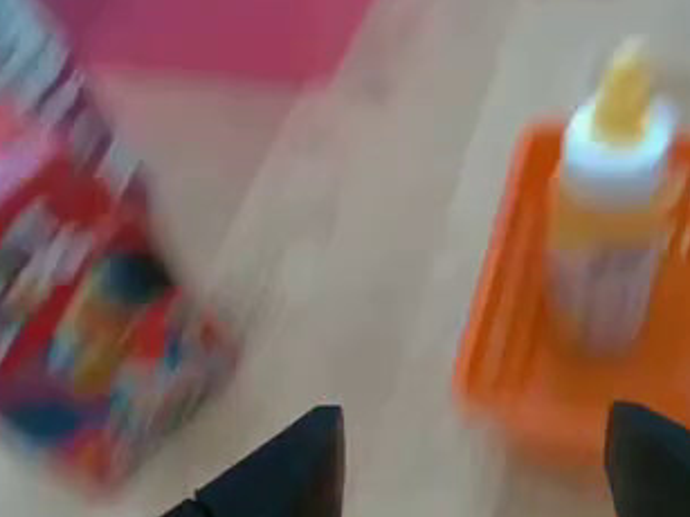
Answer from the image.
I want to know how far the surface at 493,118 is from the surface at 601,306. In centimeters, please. Around 14.0 cm, point to point.
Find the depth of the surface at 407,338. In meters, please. Estimated at 0.278 m.
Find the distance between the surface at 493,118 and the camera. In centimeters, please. Looks like 33.8 cm.
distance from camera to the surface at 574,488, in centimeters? 22.9 cm or so.
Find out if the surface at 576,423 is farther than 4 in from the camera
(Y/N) Y
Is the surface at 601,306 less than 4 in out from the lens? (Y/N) N
